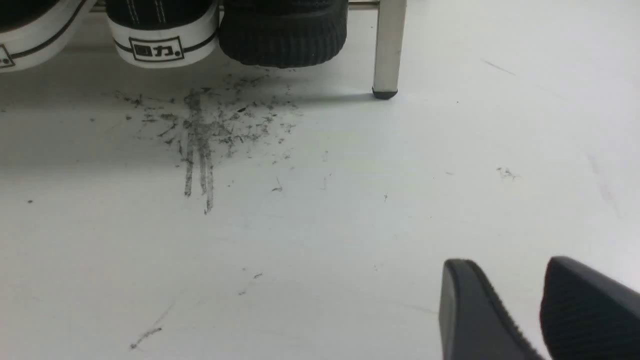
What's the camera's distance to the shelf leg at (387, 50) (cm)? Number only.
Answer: 35.5
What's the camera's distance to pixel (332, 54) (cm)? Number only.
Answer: 31.1
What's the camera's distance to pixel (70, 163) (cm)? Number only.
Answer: 32.5
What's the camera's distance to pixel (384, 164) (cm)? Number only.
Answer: 32.3
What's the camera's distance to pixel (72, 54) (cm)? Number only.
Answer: 44.2
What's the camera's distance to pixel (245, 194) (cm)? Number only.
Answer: 30.1
